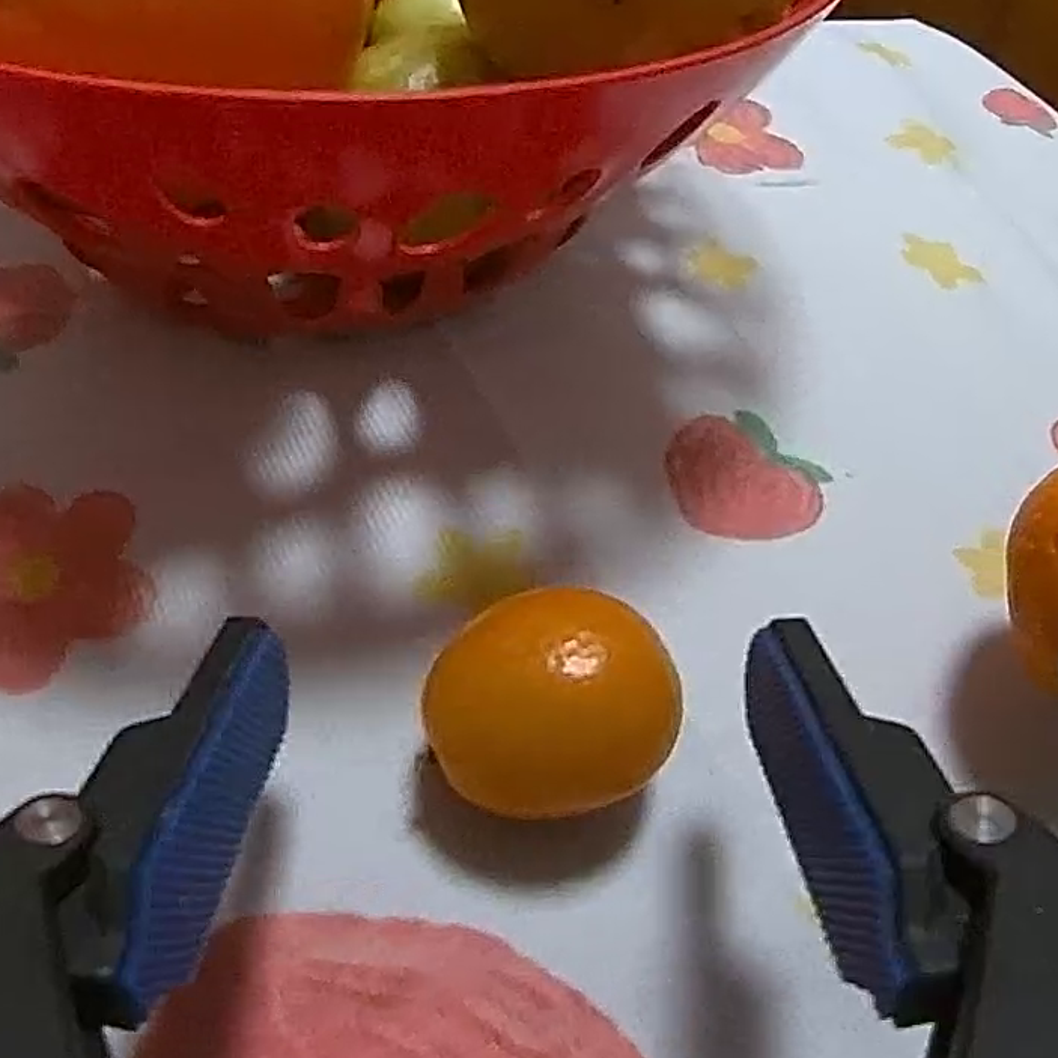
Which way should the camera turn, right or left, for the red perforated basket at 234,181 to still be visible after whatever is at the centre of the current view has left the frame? Left
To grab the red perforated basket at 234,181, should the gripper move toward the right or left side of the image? Left
